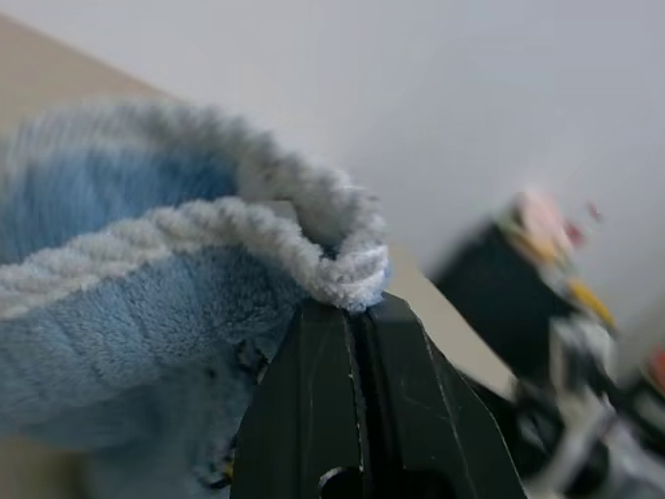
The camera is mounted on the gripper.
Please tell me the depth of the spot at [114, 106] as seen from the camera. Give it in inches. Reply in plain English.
From where the picture was taken, the spot at [114, 106] is about 4.0 in away.
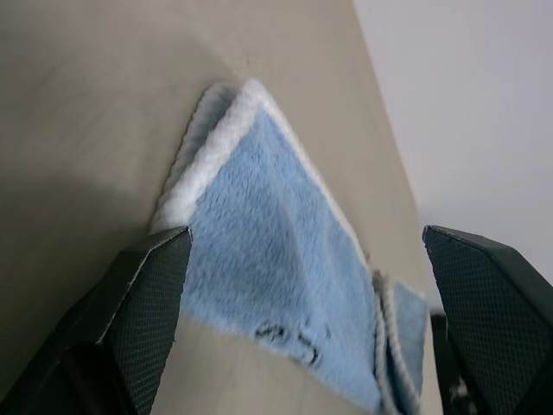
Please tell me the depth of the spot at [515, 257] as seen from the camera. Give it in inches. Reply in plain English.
From where the picture was taken, the spot at [515, 257] is about 2.9 in away.
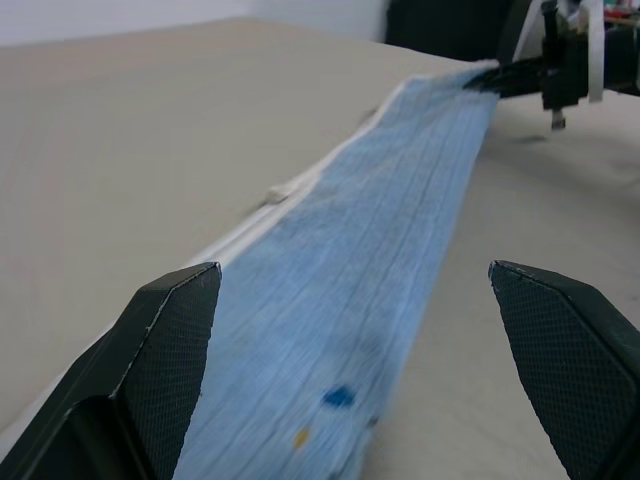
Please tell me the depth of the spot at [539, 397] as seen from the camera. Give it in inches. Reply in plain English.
From where the picture was taken, the spot at [539, 397] is about 3.2 in away.
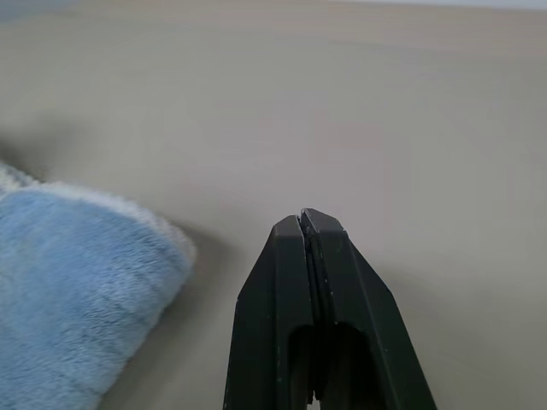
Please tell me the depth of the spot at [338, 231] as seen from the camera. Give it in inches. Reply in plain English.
From where the picture was taken, the spot at [338, 231] is about 3.0 in away.
